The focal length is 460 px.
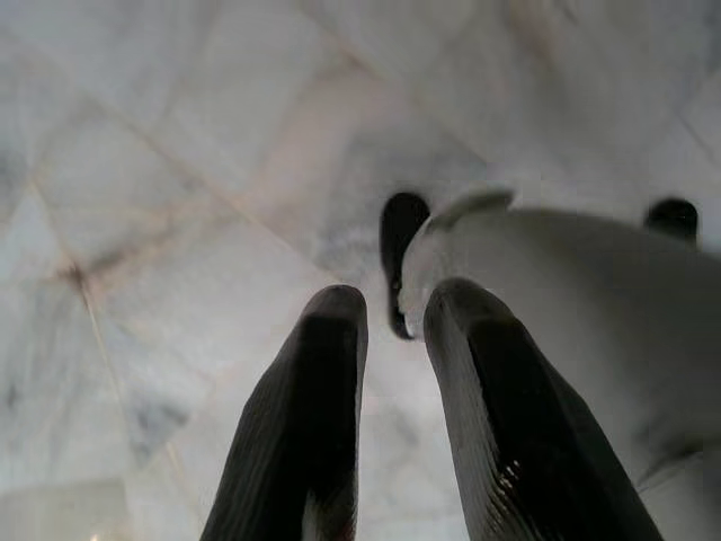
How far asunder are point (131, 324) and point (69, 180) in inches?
8.62

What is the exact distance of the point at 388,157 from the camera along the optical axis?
615mm

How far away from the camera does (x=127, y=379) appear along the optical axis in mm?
684

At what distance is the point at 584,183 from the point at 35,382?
84.5 centimetres

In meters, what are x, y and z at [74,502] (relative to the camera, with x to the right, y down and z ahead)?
(-0.454, 0.366, 0.718)

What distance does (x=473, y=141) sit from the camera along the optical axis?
1.995 feet

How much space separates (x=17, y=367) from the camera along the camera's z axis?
0.689 meters

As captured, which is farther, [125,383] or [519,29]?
[125,383]

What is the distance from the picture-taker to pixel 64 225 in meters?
0.652

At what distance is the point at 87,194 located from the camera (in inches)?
25.33

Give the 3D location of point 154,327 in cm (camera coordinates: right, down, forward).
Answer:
(-30.5, 8.5, 66.9)

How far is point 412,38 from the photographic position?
0.593 meters

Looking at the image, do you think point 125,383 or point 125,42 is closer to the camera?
point 125,42

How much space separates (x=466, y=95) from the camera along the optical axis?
60.0 centimetres

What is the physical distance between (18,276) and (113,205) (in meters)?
0.183

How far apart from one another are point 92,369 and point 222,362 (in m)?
0.199

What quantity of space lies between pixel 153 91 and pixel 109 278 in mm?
271

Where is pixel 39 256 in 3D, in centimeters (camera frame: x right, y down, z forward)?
(-46.9, -1.9, 66.1)

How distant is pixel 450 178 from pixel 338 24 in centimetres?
24.7

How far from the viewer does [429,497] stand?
0.685 metres
